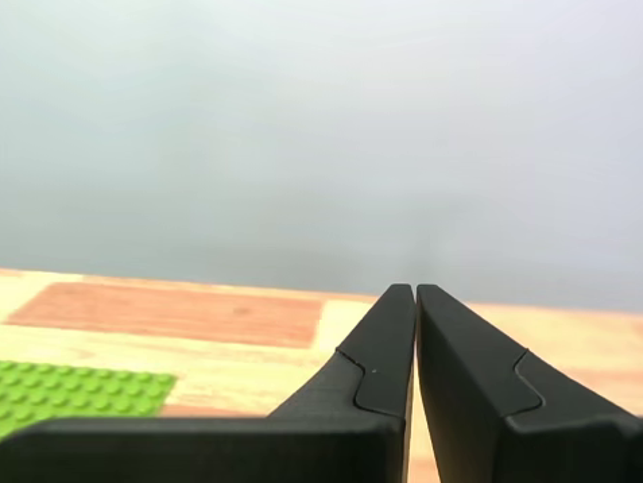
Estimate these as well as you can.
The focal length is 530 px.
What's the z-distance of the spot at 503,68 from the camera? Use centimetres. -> Around 90.0 centimeters
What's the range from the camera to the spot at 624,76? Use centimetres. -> Around 86.7 centimeters
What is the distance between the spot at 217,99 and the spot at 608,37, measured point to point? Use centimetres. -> Around 71.1 centimeters
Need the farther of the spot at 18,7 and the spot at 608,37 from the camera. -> The spot at 18,7
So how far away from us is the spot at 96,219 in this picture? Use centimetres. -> Around 116.7 centimeters
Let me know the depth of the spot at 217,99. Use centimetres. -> Around 101.6 centimeters
